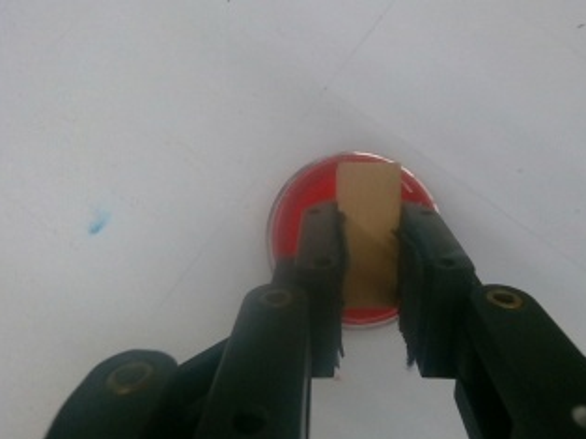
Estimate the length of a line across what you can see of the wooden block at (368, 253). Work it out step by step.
Actual span ≈ 3.3 cm
Endpoints: (368, 163), (368, 307)
Apparent span = 307 − 163 = 144 px
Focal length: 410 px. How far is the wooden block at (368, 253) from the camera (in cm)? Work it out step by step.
Depth = focal length × actual span ÷ apparent span = 410 × 3.3 ÷ 144 = 9.4 cm
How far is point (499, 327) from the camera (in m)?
0.065
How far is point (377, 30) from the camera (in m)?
0.215
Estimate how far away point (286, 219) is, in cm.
18.1
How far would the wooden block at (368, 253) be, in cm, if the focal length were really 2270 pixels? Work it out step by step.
Depth = focal length × actual span ÷ apparent span = 2270 × 3.3 ÷ 144 = 52.0 cm
